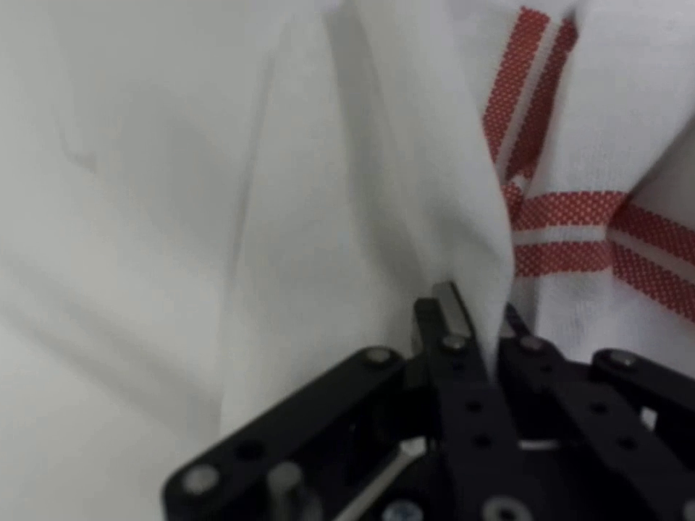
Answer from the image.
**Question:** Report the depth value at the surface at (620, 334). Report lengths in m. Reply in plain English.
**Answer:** The surface at (620, 334) appears at a camera distance of 0.182 m.

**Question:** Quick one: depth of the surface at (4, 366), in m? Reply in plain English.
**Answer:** The surface at (4, 366) has a depth from the camera of 0.193 m.

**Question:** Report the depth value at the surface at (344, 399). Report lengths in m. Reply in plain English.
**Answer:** From where the picture was taken, the surface at (344, 399) is about 0.105 m away.

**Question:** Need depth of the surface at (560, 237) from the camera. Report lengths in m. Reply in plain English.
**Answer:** The surface at (560, 237) is at a depth of 0.157 m.

